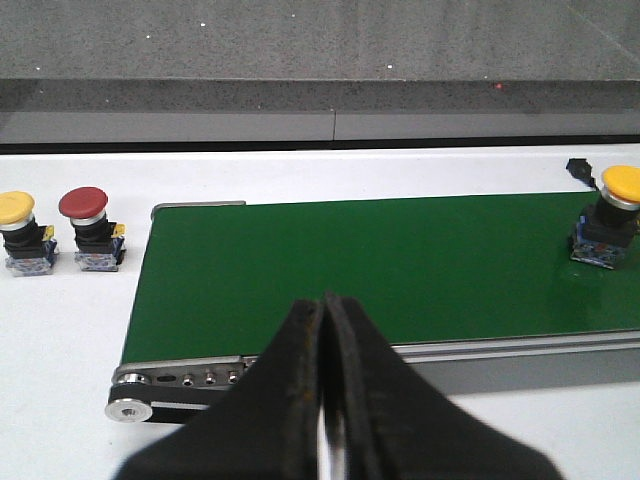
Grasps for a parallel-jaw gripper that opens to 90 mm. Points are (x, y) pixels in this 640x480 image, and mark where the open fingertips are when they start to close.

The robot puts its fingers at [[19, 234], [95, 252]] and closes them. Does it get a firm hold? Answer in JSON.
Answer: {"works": false, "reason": "slips"}

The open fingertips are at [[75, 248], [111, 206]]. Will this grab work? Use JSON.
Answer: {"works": true}

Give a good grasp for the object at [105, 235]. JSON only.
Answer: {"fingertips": [[55, 238], [127, 215]]}

